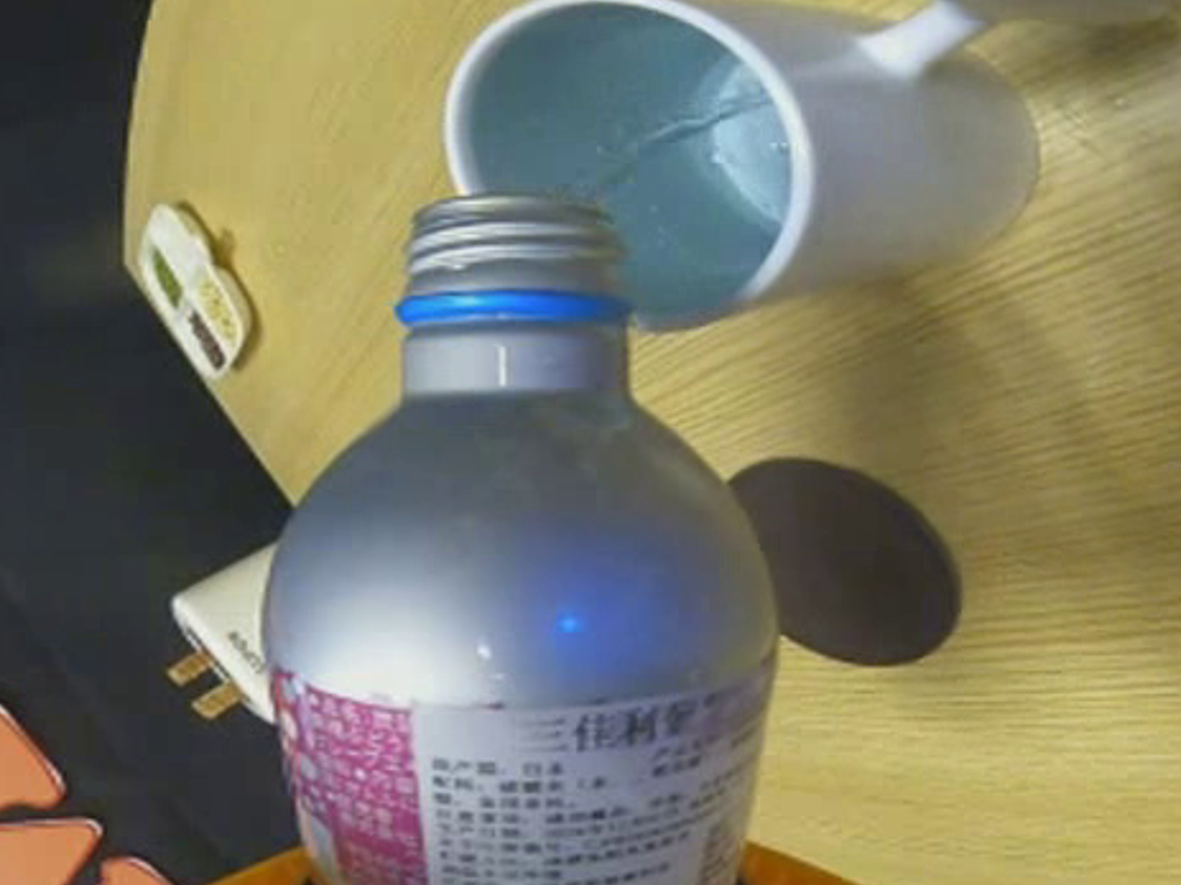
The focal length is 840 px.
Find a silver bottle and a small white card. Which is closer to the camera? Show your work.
Silver bottle: at (513, 633), depth ≈ 8.1 cm
Small white card: at (195, 289), depth ≈ 46.3 cm
Compare the depths: 8.1 < 46.3
Closer: silver bottle
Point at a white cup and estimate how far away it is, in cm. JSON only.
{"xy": [743, 136], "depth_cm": 15.0}
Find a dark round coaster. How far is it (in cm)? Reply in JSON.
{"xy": [858, 562], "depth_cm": 23.6}
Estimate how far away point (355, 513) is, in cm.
8.9
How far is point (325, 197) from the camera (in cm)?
33.0
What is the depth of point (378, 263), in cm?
33.5
